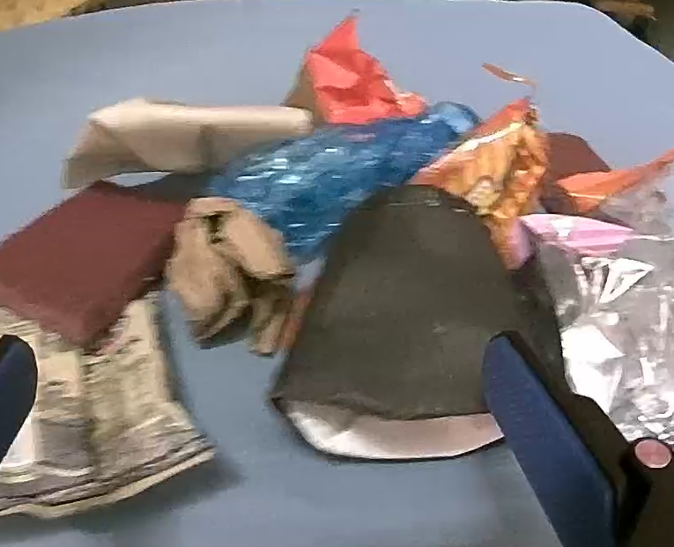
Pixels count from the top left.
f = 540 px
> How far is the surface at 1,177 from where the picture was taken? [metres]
The surface at 1,177 sits about 0.250 m away.
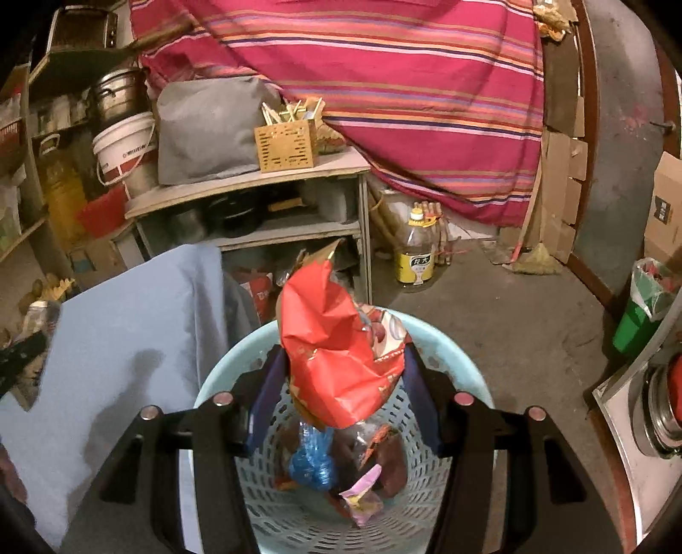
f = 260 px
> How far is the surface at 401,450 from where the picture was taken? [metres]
The surface at 401,450 sits about 0.294 m away.
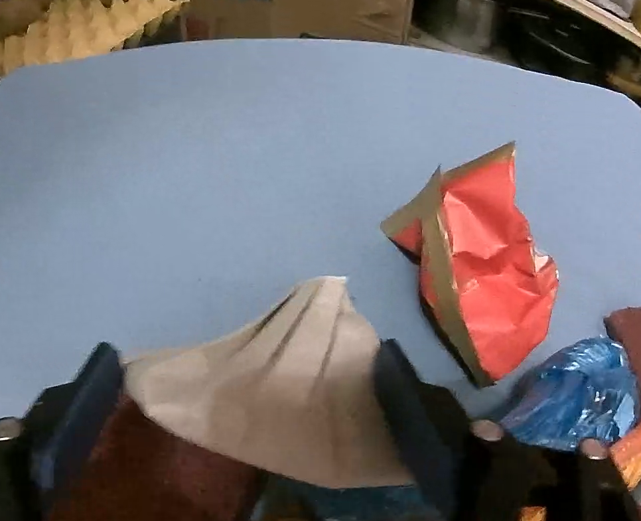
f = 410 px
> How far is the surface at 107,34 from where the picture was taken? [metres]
The surface at 107,34 sits about 0.418 m away.
